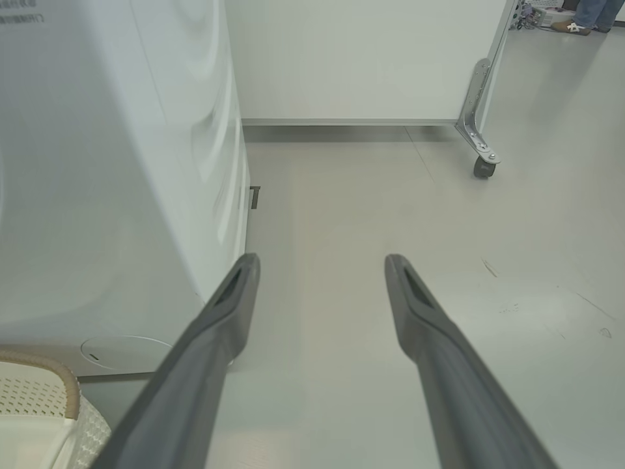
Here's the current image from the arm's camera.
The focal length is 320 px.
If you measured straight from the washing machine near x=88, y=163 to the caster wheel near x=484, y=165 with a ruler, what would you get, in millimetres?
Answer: The Euclidean distance from the washing machine near x=88, y=163 to the caster wheel near x=484, y=165 measures 796mm.
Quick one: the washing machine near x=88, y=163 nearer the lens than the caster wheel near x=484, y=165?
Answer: yes
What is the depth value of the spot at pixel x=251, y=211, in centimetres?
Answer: The distance between the lens and the spot at pixel x=251, y=211 is 66.5cm.
